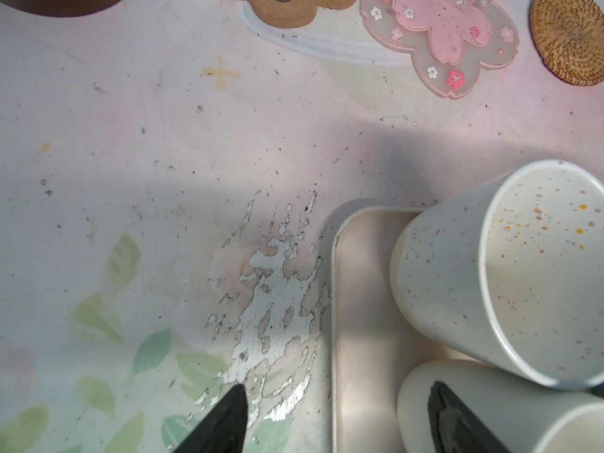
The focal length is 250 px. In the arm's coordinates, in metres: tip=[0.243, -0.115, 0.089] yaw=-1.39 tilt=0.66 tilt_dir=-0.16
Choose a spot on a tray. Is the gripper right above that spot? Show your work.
Tray: pixel (378, 346)
Spot straight below the gripper: (309, 336)
Error right in the picture: about 0.048 m
Error up in the picture: about -0.008 m
Picture right, in the arm's axes = (cos(yaw), sin(yaw)) = (cos(-1.39), sin(-1.39)) = (0.180, -0.984)
Picture up, in the arm's axes = (-sin(yaw), cos(yaw)) = (0.984, 0.180)
Move = error right * picture right + error up * picture up = 0.048 * (0.180, -0.984) + (-0.008) * (0.984, 0.180) = (0.001, -0.049) m
Goal = tip + move = (0.243, -0.115) + (0.001, -0.049) = (0.244, -0.164) m
Length of the move = sqrt(0.001^2 + (-0.049)^2) = 0.049 m
Lined up (within 0.02 m)? 0.049 >= 0.02, so no
